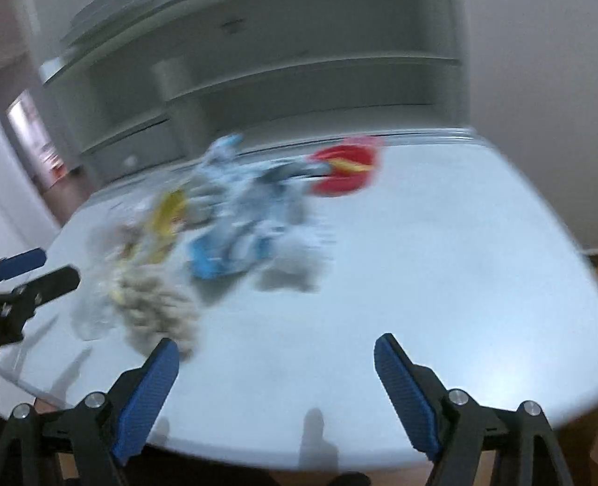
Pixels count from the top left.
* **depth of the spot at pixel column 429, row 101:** 0.51 metres
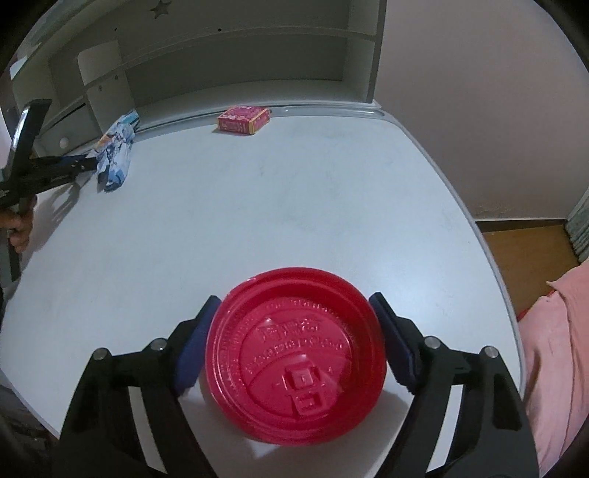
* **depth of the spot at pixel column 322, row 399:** 0.08 metres
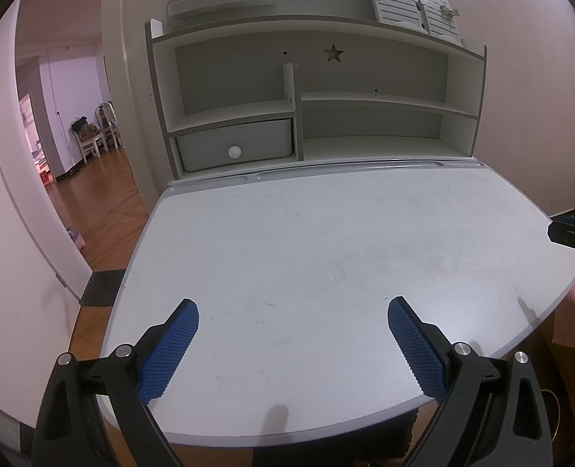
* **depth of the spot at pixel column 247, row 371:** 0.17 metres
